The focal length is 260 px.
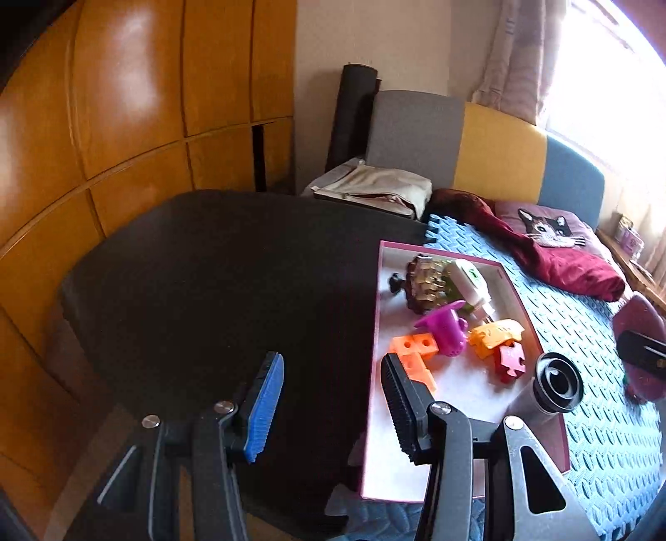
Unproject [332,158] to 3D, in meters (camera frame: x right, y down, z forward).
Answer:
(0.010, -0.621, 1.090)

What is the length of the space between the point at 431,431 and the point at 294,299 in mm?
258

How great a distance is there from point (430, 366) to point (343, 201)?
1.623 feet

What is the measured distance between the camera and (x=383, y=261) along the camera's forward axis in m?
0.34

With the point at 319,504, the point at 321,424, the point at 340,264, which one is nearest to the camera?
the point at 319,504

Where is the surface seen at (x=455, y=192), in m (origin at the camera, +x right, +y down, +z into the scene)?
(0.379, -0.297, 0.669)

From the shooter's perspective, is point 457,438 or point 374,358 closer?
point 457,438

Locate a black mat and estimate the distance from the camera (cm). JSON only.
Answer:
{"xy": [217, 271], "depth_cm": 35.9}

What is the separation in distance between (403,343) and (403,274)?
0.13 metres

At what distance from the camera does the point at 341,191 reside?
2.153 feet

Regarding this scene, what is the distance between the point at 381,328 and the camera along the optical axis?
0.26 metres

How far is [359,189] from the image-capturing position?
2.157 feet

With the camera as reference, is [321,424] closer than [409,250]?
Yes

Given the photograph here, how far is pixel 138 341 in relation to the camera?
251 mm

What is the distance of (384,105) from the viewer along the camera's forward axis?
847 millimetres

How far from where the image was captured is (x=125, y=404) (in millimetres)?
187

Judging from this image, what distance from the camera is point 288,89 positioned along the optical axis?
1.03 m

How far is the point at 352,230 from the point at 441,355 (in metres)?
0.29
